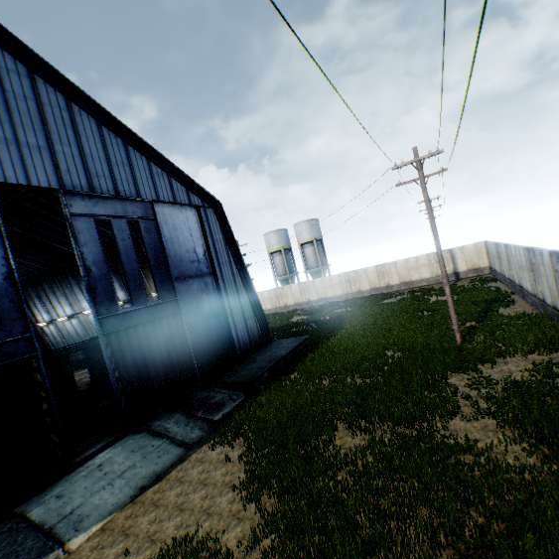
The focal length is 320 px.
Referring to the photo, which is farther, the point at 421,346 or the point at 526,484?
the point at 421,346

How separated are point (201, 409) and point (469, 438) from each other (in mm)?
10939

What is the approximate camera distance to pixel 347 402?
1221cm

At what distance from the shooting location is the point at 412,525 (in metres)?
6.15

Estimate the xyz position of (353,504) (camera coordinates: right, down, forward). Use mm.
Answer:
(1678, 5064, 6983)

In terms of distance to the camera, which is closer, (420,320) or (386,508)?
(386,508)

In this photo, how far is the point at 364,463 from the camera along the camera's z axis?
26.7 feet

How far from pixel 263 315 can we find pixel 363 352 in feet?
30.4

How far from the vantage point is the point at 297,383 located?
15681 millimetres

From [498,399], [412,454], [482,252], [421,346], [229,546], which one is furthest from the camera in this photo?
[482,252]

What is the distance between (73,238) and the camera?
13437 mm

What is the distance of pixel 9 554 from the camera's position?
8237mm

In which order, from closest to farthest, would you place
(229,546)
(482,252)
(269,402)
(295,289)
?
(229,546) → (269,402) → (482,252) → (295,289)

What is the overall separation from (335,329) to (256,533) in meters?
18.6

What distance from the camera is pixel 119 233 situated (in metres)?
15.3

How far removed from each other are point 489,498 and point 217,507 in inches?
258

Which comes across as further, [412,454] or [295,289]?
[295,289]

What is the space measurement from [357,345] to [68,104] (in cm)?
1905

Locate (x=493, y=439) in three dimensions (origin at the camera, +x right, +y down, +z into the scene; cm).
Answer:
(577, 431, 828)

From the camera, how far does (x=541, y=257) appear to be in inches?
587

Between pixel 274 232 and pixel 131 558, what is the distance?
4672cm

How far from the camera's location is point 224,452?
37.1ft

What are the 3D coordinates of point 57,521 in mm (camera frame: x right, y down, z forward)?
(-6345, 6943, 9160)
